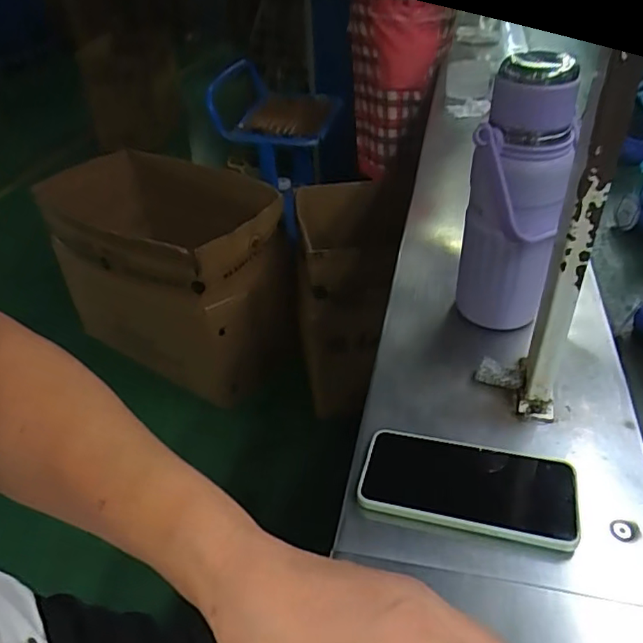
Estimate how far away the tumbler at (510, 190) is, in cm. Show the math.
Opposite edges: (535, 50), (503, 331)
Actual size ~ 28.1 cm
Apparent size = sqrt((535 - 503)**2 + (331 - 50)**2) = 283 px
Focal length ~ 560 px
Distance from the camera = focal length * actual size / apparent size = 560 * 28.1 / 283 = 55.6 cm
